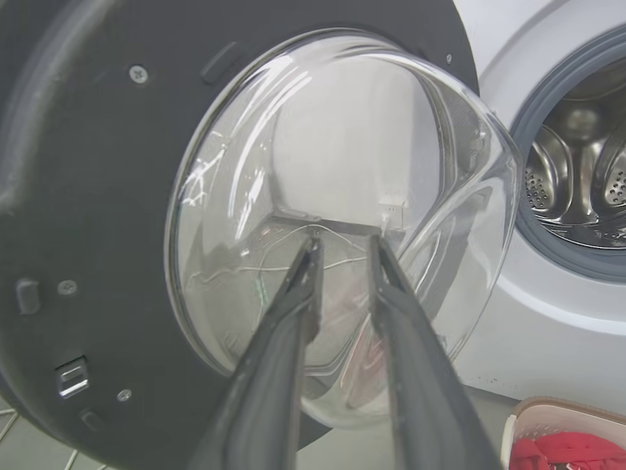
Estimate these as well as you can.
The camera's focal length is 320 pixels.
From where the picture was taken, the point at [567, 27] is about 32.6 centimetres away.
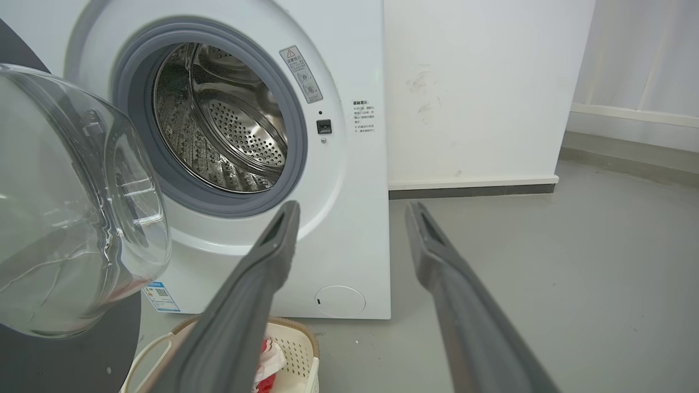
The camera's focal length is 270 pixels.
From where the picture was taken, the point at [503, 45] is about 84.4 centimetres away.
